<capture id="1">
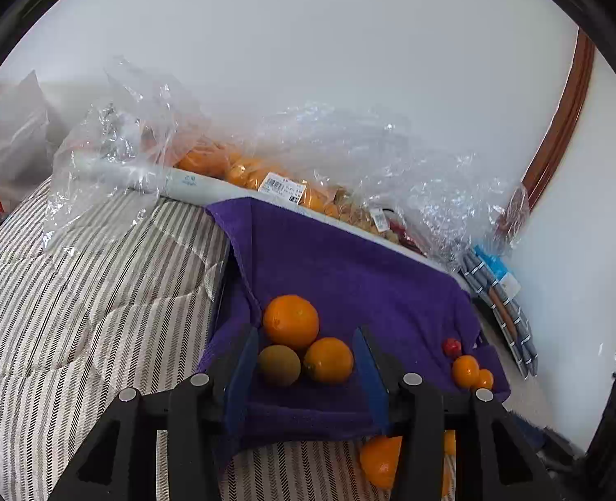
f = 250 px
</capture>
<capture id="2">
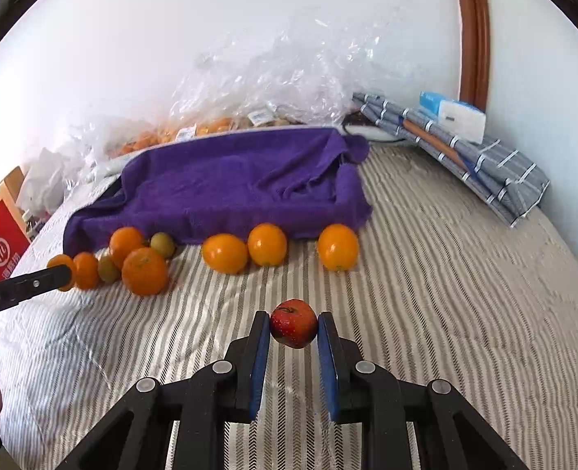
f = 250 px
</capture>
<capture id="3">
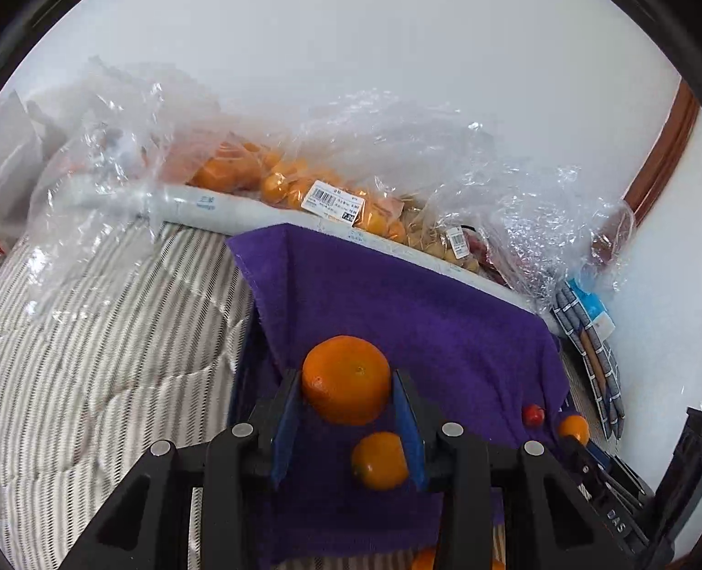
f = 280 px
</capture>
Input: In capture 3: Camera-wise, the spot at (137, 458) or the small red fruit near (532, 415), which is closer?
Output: the spot at (137, 458)
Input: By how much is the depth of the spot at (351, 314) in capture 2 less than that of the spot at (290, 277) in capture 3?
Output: 3.1 cm
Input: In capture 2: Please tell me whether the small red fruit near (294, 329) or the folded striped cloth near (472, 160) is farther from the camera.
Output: the folded striped cloth
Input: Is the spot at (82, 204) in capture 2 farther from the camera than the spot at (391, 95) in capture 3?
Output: yes
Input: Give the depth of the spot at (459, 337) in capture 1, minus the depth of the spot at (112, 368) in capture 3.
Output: 15.7 cm
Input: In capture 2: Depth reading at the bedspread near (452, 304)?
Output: 15.3 cm
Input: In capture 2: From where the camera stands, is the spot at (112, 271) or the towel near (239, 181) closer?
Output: the spot at (112, 271)
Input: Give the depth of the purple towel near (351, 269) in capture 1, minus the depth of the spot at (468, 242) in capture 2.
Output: 9.0 cm
